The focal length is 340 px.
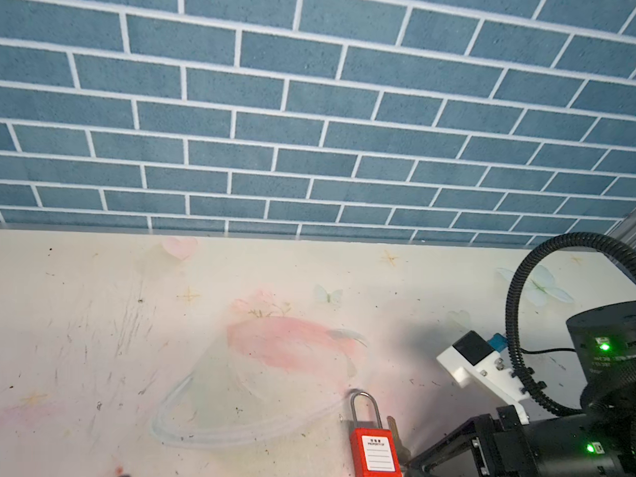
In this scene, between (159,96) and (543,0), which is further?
(543,0)

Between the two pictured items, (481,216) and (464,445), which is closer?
(464,445)

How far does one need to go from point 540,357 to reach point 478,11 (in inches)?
16.35

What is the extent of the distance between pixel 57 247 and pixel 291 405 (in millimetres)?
382

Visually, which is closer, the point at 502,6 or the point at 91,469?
the point at 91,469

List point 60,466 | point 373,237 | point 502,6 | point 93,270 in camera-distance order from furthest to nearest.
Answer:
point 373,237
point 502,6
point 93,270
point 60,466

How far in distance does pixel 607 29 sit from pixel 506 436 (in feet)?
1.599

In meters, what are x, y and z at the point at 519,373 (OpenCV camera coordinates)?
(0.168, 0.109, 0.309)

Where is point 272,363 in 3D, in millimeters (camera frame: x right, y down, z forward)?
(-56, 140, 391)

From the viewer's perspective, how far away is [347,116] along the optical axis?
1.653 feet

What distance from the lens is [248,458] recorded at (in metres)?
0.305

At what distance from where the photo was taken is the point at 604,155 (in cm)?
64.9

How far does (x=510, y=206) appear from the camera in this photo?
0.680 metres

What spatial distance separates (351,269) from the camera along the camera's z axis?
54.6 cm

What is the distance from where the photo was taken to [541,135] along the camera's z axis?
1.959ft

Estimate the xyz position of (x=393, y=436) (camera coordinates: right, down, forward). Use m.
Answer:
(0.080, 0.202, 0.365)

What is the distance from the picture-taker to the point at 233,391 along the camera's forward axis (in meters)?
0.351

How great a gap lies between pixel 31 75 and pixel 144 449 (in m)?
0.414

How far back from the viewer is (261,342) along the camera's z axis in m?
0.407

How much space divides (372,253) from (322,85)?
0.252 m

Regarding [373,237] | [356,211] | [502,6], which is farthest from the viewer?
[373,237]

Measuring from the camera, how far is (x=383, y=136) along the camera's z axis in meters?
0.535

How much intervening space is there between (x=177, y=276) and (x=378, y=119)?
1.130ft
